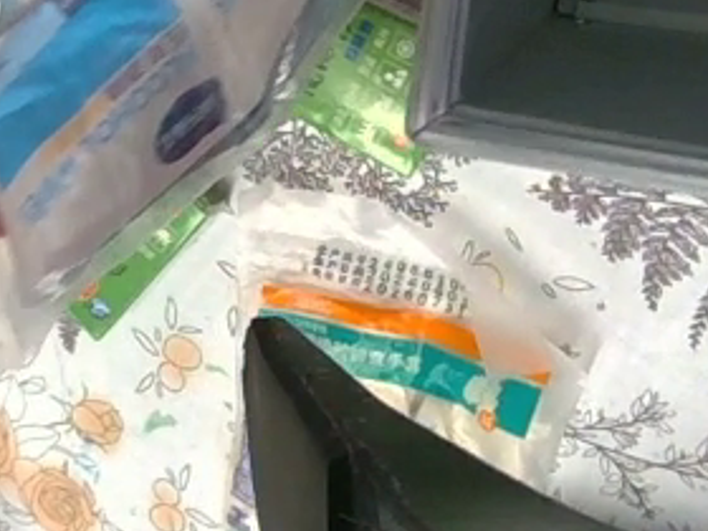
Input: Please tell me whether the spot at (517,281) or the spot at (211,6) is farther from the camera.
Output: spot at (517,281)
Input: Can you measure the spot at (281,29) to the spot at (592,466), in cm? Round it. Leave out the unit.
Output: 19
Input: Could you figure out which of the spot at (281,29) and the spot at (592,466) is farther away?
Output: spot at (592,466)
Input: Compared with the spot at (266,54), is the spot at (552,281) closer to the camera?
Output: no
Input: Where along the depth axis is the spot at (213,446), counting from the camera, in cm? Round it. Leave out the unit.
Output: 34
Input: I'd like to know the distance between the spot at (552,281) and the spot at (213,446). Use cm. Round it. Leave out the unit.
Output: 12
